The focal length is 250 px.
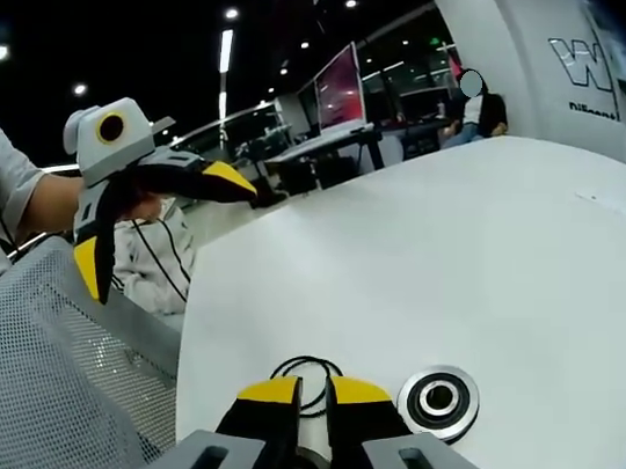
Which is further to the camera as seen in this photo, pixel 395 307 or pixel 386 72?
pixel 386 72

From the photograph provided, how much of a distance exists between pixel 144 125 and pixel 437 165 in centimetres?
55.4

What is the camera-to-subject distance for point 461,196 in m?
0.315

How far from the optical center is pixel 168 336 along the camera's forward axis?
0.222 metres

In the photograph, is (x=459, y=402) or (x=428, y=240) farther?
(x=428, y=240)

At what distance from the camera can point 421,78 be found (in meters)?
2.701

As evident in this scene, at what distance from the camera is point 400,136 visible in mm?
1588

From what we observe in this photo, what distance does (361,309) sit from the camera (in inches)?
7.28

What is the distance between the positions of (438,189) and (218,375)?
15.55 inches

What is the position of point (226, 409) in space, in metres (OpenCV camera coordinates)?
(-0.060, 0.118, 0.128)

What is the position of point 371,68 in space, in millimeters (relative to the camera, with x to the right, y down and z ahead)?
(868, -2525, 3019)

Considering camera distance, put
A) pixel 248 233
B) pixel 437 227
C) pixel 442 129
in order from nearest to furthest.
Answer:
pixel 437 227 → pixel 248 233 → pixel 442 129

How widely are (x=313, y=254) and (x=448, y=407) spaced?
0.753ft

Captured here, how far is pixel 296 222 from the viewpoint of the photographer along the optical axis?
41.0 centimetres

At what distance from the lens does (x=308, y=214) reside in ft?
1.407

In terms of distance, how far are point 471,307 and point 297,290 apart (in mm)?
159

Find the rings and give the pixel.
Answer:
[307, 372]

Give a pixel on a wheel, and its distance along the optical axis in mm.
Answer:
(438, 400), 83 mm

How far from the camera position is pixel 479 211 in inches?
10.32
